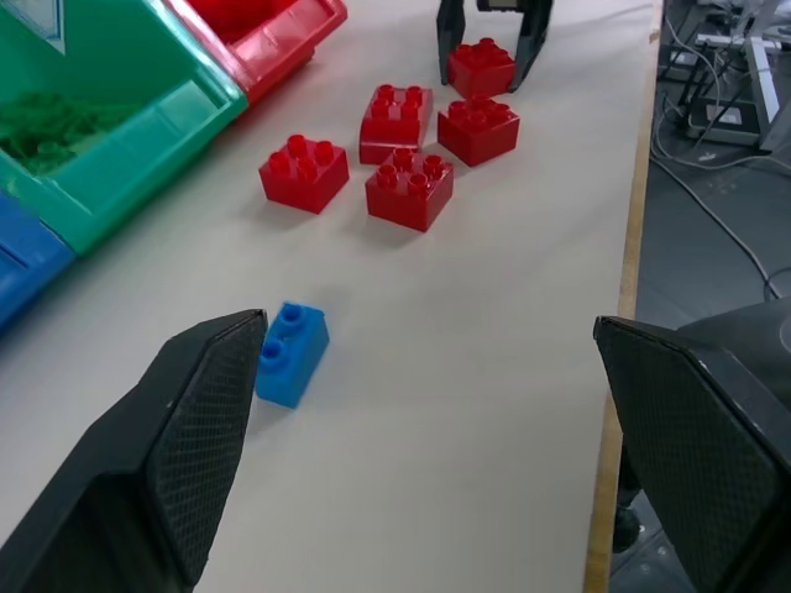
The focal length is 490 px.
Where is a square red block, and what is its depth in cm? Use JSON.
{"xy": [410, 185], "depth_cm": 22.1}
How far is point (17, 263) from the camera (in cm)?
18.1
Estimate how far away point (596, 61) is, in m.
0.326
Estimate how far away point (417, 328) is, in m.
0.197
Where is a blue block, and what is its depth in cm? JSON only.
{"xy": [298, 339], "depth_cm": 17.4}
